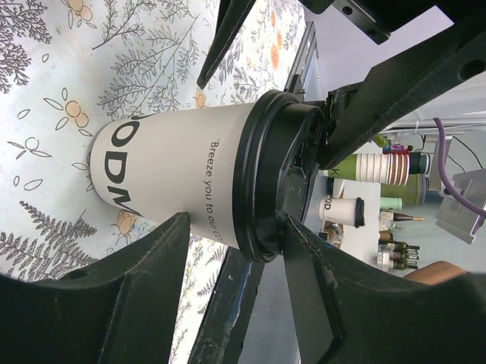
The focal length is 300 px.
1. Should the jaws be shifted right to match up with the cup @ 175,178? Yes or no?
no
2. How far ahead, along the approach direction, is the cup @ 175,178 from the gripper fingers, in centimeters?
1.3 centimeters ahead.
